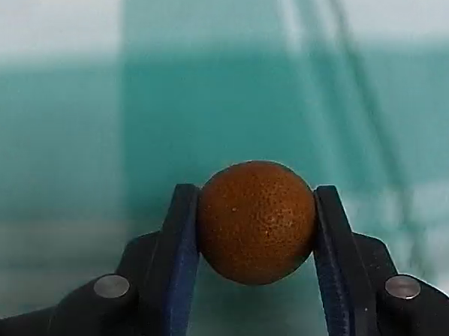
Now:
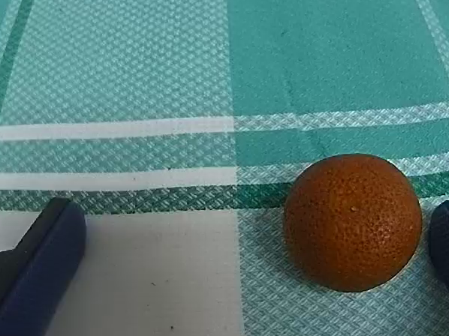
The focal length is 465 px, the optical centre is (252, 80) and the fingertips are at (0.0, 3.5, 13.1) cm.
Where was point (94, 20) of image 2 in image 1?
out of view
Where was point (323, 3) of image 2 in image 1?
[213, 100]
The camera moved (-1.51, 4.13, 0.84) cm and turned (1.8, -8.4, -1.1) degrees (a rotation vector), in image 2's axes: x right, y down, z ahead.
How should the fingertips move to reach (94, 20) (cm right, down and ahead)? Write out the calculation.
Match in image 1: out of view, so can't triangulate
Depth ≈ 15.9 cm
Right of the camera ≈ -5.7 cm
Down from the camera ≈ -2.1 cm
Offset = (right, down, depth) - fingertips = (-5.7, -2.1, 15.9) - (0.0, 3.5, 13.1) = (-5.7, -5.6, 2.8) cm
Would the fingertips close on that exact spot? no
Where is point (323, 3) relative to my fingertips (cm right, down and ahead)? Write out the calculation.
Match in image 1: (213, 100)
Lens distortion: small
Corrected for the turn = (213, 100) rotated by (-1.8, 8.4, 1.1) degrees = (281, 115)
Parallax in y = 115 - 3 = 112 px
Pixels from centre = 115 - 80 = 35 px
Depth = (focal length * move down - pixels from centre * move ahead) / parallax = (465 * 4.13 - 35 * 0.84) / 112 = (1920.45 - 29.4) / 112 = 1891.05 / 112 = 16.9 cm
Right of the camera = (x - centre x) * depth / focal length = (323 - 252) * 16.9 / 465 = 2.6 cm
Down from the camera = (y - centre y) * depth / focal length = (3 - 80) * 16.9 / 465 = -2.8 cm
Offset = (right, down, depth) - fingertips = (2.6, -2.8, 16.9) - (0.0, 3.5, 13.1) = (2.6, -6.3, 3.8) cm
Would the fingertips close on that exact spot? no
